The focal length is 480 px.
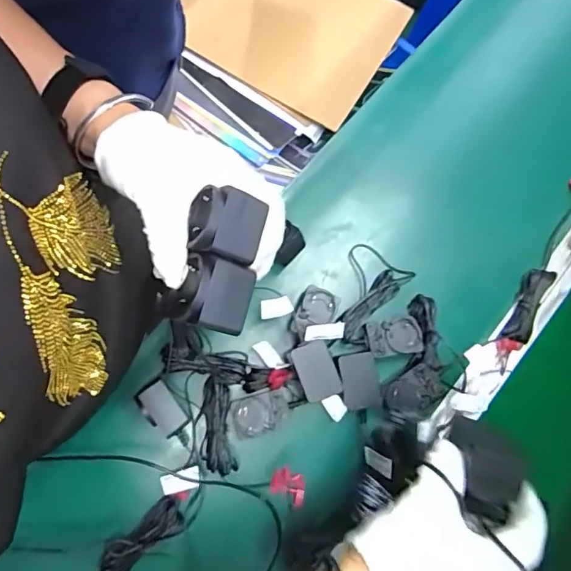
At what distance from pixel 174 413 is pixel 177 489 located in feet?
0.272

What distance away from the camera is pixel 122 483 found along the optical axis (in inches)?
20.38

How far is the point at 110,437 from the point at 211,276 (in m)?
0.344

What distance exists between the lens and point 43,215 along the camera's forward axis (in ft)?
0.795

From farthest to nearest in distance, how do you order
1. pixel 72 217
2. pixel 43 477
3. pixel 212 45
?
pixel 212 45 > pixel 43 477 > pixel 72 217

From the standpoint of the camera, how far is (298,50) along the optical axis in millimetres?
869

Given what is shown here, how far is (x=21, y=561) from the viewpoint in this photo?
48.6 cm

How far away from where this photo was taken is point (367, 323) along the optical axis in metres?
0.560

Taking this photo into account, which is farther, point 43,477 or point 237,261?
point 43,477

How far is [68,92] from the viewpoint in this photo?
0.967 feet

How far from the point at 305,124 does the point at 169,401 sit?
1.883 feet

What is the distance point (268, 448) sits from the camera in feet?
1.822

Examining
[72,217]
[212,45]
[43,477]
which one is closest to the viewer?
[72,217]

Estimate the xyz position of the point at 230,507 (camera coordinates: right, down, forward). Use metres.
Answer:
(-0.060, 0.228, 0.520)

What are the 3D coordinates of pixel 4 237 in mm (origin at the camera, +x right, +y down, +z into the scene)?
(-129, -22, 208)

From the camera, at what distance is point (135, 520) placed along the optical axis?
0.509m

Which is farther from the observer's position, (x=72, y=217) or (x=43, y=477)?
(x=43, y=477)

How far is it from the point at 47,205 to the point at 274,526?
40.5 centimetres

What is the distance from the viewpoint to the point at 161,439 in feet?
1.760

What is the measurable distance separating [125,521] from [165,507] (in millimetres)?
43

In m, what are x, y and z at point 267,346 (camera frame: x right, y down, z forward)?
(-0.023, 0.068, 0.562)

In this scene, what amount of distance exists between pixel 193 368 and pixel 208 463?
0.099 m
